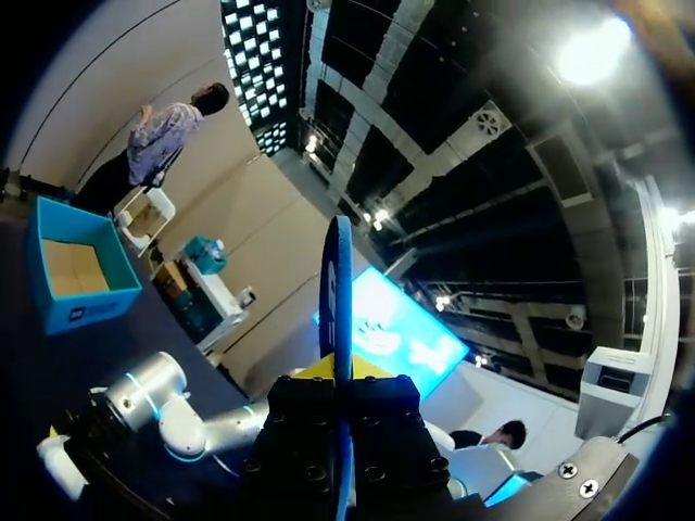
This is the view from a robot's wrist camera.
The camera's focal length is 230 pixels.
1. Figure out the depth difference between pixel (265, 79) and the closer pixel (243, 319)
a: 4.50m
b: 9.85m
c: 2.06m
c: 2.06m
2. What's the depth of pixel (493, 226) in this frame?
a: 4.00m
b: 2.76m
a: 4.00m
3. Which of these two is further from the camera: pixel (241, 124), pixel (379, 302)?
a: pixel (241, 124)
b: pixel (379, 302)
a: pixel (241, 124)
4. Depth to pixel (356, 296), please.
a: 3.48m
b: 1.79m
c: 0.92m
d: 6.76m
b: 1.79m
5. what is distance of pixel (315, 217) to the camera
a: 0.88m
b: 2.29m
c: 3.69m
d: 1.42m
b: 2.29m
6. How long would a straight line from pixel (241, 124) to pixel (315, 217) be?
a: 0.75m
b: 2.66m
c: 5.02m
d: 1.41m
d: 1.41m
